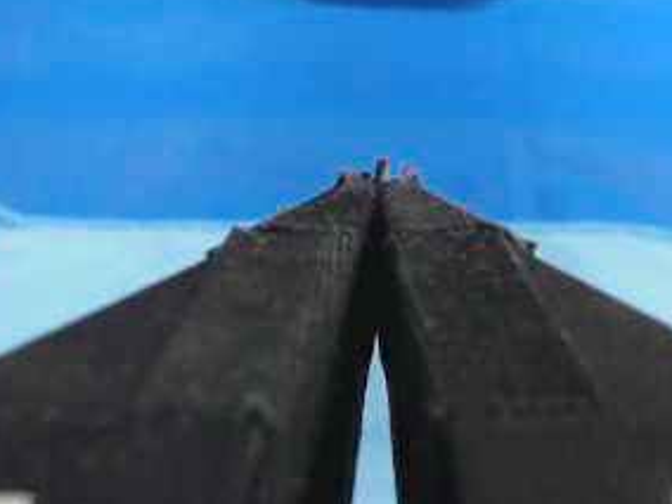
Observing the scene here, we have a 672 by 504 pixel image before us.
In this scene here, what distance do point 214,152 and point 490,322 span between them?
0.536m

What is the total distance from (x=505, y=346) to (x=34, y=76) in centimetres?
60.5

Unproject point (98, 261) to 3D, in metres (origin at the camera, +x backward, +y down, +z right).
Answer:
(-0.571, 0.003, -0.090)

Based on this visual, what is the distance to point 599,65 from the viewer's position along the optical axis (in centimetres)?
68.5

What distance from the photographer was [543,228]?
1.922ft

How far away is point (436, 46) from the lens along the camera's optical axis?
27.55 inches

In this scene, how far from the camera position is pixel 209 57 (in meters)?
0.693

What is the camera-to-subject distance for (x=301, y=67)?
2.247 ft

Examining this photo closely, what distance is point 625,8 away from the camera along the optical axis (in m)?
0.725

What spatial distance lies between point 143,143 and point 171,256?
0.082 m

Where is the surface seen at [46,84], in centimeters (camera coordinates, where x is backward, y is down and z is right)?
(-67.3, -7.5, -13.0)

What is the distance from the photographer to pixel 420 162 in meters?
0.625

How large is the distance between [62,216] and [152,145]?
60mm

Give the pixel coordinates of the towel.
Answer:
(628, 282)

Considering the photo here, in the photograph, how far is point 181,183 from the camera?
0.618m
